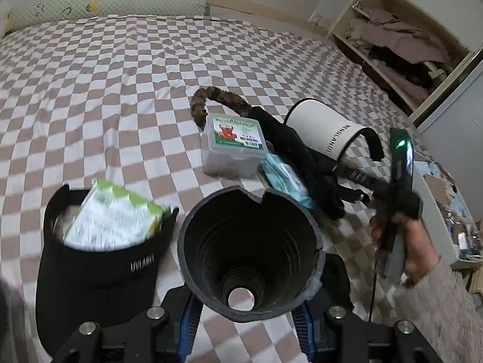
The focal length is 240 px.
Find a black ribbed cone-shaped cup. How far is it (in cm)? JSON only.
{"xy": [236, 240], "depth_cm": 11.7}
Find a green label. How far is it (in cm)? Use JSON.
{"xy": [232, 131], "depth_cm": 37.7}
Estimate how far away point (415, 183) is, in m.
0.427
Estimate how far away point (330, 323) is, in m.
0.071
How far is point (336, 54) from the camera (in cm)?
108.9
